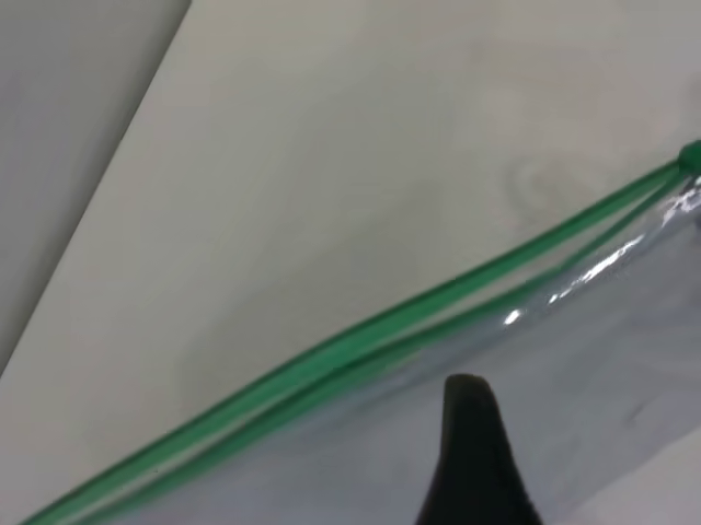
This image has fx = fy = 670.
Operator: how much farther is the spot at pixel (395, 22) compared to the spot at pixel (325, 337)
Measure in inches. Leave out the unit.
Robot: 2.9
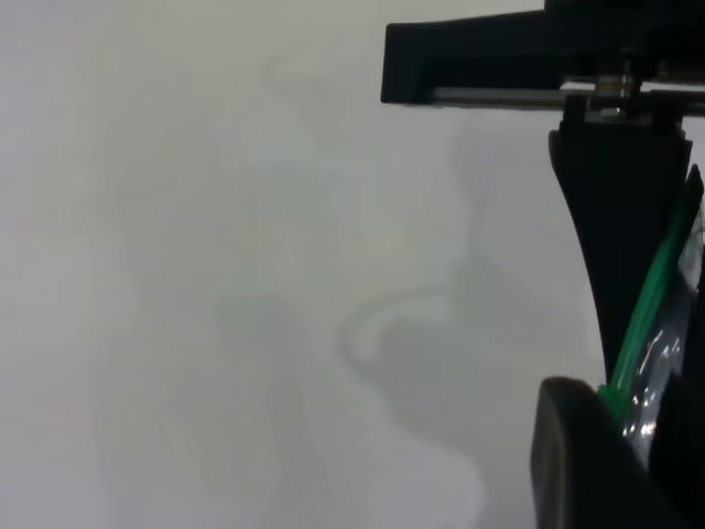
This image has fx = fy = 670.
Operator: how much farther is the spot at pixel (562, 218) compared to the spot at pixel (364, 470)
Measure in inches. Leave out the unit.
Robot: 2.2
